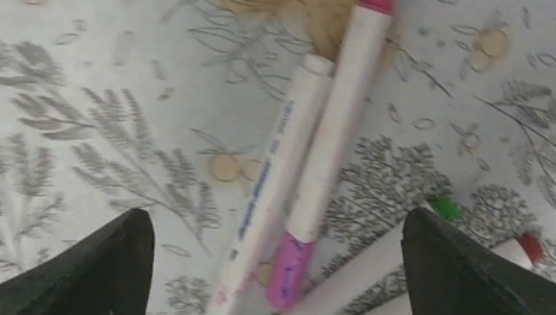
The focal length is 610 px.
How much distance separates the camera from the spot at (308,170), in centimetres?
Maybe 22.5 centimetres.

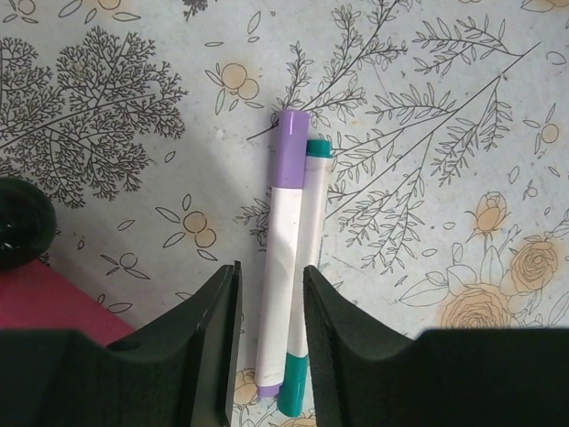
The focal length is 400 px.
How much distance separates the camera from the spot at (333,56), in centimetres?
Maybe 16.3 centimetres.

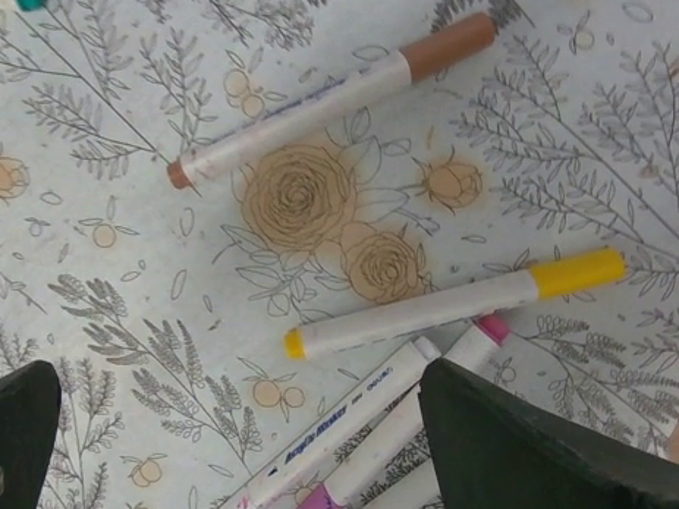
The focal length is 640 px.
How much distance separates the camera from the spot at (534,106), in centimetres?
Maybe 24.1 centimetres.

